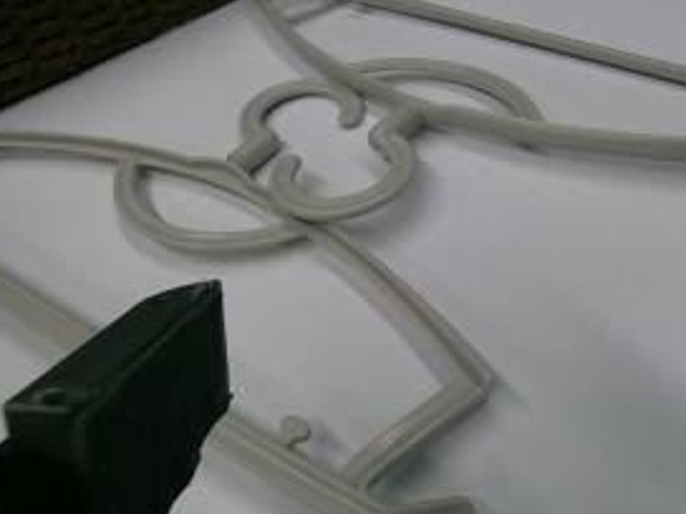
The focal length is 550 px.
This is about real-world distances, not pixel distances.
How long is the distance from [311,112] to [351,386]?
0.170 m

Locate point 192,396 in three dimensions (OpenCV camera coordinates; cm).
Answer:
(-2.1, 2.0, 8.1)

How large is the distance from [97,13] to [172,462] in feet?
1.200

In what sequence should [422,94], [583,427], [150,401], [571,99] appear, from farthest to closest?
1. [422,94]
2. [571,99]
3. [583,427]
4. [150,401]

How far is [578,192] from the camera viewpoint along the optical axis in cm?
22.8

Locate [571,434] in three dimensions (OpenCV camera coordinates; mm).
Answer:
(71, 56, 162)

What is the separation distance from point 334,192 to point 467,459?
13.8cm

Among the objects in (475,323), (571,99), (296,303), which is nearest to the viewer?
(475,323)

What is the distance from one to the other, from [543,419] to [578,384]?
0.018m

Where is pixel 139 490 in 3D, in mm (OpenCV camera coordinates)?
(-24, 29, 70)

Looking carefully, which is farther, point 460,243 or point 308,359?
point 460,243

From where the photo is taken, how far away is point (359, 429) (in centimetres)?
18.0

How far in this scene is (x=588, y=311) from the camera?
0.621 feet

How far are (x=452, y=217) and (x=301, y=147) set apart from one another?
9.5cm

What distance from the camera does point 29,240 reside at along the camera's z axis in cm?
27.9

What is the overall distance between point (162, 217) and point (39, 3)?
17.7 cm

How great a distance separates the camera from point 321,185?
0.264 m

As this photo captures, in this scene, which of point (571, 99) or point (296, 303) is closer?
point (296, 303)

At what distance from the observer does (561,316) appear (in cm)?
19.0

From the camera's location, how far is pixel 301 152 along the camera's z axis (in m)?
0.283

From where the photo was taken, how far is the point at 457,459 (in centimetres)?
16.6

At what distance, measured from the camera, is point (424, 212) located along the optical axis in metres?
0.239

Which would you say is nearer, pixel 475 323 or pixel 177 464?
pixel 177 464
